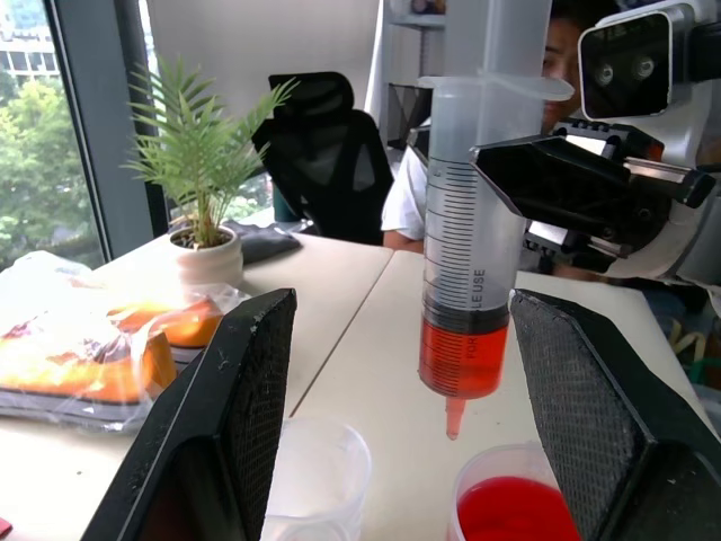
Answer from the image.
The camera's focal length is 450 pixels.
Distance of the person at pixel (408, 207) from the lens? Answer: 982 mm
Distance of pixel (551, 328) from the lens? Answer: 84 mm
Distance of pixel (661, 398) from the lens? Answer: 61 mm
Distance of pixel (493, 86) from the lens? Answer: 143 mm
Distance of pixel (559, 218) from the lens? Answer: 158 mm
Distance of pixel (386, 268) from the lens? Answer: 698 mm
